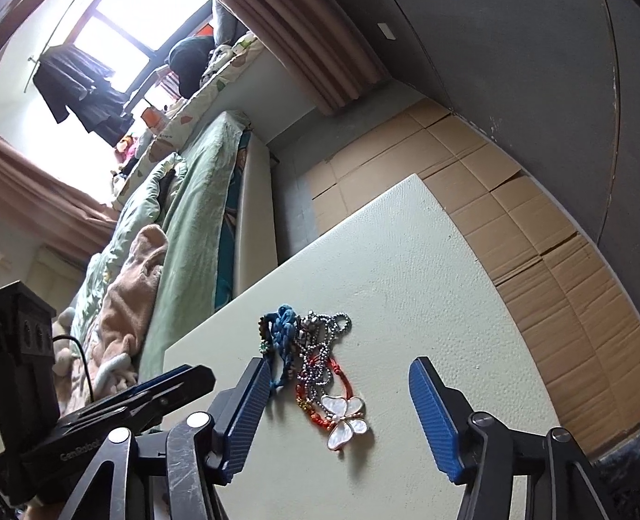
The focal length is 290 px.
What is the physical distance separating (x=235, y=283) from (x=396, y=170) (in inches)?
26.15

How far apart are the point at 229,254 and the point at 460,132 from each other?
86.5cm

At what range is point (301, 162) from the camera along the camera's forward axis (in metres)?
1.432

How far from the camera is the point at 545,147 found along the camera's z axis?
0.468 m

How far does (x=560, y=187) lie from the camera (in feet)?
1.594

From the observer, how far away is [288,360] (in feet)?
0.720

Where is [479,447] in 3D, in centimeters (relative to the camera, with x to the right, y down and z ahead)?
(4.4, 5.1, 5.8)

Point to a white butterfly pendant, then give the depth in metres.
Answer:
(345, 420), 0.169 metres

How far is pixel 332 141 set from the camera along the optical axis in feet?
4.465

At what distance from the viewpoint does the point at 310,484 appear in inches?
6.37

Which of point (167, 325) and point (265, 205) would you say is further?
point (265, 205)

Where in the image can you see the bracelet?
(285, 331)

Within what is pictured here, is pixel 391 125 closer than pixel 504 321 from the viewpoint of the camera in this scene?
No

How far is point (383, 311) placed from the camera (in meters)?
0.201

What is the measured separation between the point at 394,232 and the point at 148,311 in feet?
1.705

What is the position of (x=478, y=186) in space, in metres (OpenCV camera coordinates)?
(0.445, -0.221, 0.713)

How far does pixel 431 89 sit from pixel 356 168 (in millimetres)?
487

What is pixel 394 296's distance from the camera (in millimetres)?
202

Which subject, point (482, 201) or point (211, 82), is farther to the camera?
point (211, 82)
